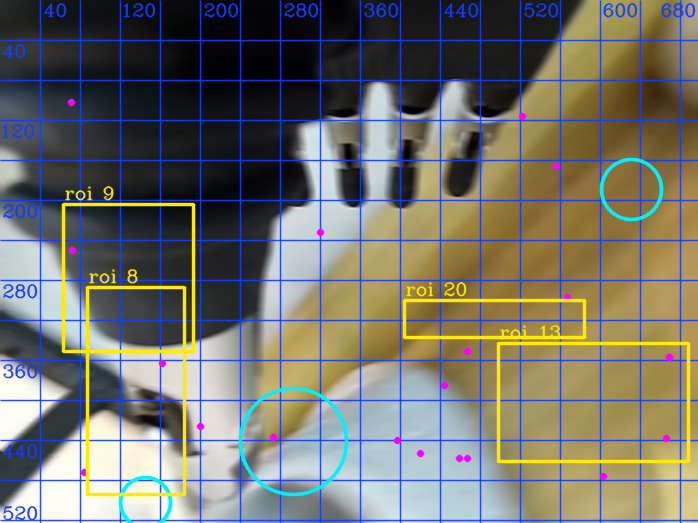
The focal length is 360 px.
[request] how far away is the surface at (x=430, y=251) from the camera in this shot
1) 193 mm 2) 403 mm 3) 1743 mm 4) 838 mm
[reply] 1)
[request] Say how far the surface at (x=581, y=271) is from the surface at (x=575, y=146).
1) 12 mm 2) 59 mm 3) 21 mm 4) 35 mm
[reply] 2)
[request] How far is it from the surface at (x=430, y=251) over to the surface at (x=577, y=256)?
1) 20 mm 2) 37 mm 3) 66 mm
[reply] 3)
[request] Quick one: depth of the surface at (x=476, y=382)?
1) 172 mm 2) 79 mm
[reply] 1)
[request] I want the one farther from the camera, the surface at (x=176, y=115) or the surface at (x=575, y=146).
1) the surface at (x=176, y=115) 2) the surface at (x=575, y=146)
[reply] 2)
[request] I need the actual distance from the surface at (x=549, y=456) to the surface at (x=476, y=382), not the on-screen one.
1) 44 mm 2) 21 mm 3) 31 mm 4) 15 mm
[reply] 1)
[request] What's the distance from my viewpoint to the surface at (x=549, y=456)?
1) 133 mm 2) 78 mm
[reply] 1)
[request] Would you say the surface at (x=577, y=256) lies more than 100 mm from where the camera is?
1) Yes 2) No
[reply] 1)
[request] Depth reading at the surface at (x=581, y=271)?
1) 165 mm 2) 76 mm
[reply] 1)
